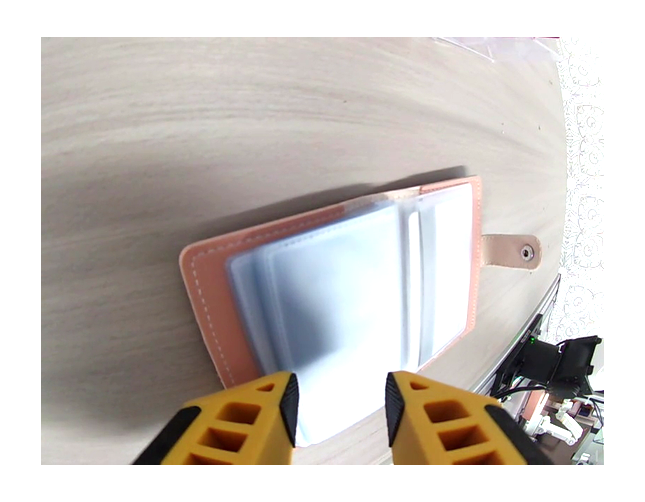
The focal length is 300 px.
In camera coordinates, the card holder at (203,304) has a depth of 79 mm.
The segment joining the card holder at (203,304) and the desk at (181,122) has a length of 53 mm.
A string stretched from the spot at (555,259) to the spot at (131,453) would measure 667 mm.
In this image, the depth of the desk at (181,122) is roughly 70 mm.
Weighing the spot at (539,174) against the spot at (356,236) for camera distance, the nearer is the spot at (356,236).
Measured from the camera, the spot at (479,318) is 219 mm away.
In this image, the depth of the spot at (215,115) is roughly 76 mm.
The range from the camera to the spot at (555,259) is 464 mm.
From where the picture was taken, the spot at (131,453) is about 68 mm away.
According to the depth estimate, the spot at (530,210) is 272 mm from the camera.
